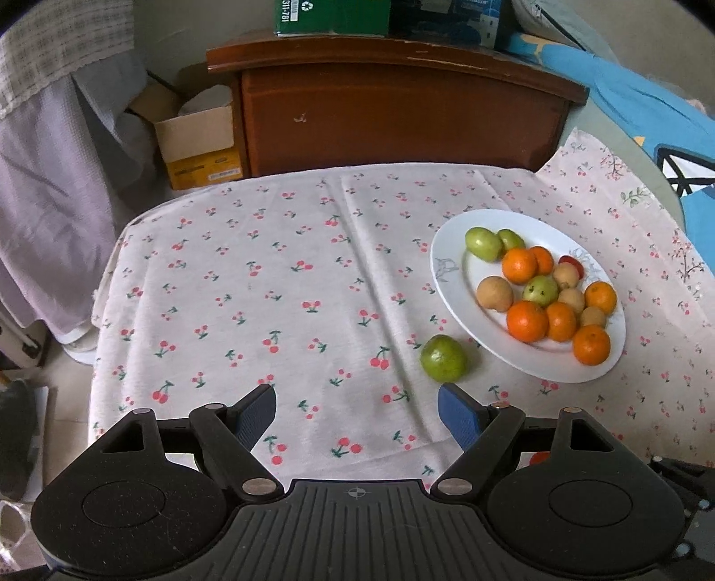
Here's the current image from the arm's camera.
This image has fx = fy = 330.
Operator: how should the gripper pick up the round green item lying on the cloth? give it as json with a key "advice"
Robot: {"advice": "close the fingers gently around its middle so it doesn't get squashed or roll away"}
Operator: Estimate how far from the lens the plate at pixel x=452, y=286 is.
Robot: roughly 25.4 centimetres
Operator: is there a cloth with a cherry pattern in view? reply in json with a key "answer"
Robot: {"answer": "yes"}
Operator: Range to point x=453, y=208?
Robot: roughly 34.6 centimetres
Operator: Point x=453, y=208 to the plate at pixel x=452, y=286, how far?
Robot: roughly 13.4 centimetres
Operator: Quick one: depth of point x=233, y=297?
Robot: roughly 25.1 centimetres
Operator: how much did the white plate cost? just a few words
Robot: can't tell from a photo
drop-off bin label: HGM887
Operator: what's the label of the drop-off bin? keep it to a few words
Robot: HGM887
